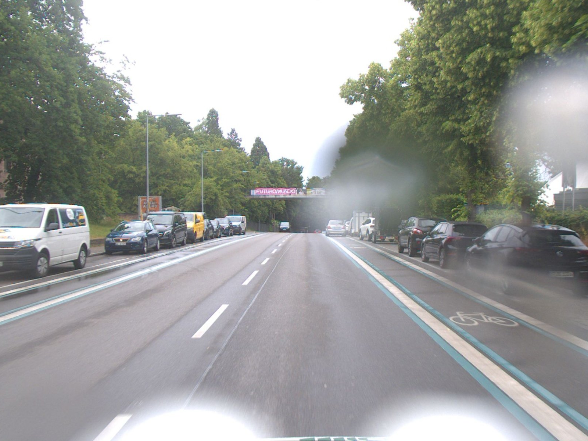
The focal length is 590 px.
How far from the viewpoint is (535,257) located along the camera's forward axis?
11.9 meters

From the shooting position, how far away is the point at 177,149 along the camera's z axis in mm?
80096

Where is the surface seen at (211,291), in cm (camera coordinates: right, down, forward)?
(-169, 139, 1223)

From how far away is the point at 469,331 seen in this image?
808 centimetres

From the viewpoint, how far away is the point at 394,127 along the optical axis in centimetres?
3331

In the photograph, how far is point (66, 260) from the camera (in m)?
18.0

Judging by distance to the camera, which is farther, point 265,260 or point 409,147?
point 409,147

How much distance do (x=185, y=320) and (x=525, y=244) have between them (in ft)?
23.6

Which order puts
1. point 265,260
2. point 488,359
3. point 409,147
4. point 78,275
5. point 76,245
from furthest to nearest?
1. point 409,147
2. point 265,260
3. point 76,245
4. point 78,275
5. point 488,359

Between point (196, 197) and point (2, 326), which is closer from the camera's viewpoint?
point (2, 326)

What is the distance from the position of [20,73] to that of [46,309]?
22.8 m

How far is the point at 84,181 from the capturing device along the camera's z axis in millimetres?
40414

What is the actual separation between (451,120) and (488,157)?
7.76ft

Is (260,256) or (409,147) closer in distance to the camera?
(260,256)

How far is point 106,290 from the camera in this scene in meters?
13.0

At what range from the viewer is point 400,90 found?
1433 inches

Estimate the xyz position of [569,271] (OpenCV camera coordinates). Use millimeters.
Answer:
(5250, 921, 11121)

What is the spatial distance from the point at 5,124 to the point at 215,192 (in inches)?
1512

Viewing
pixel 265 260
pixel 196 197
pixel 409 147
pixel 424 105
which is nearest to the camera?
pixel 265 260

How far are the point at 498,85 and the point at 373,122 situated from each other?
52.8 ft

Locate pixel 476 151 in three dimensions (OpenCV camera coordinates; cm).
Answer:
(853, -308, 2736)

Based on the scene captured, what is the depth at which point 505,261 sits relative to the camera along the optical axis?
12.8 m

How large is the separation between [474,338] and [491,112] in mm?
14572
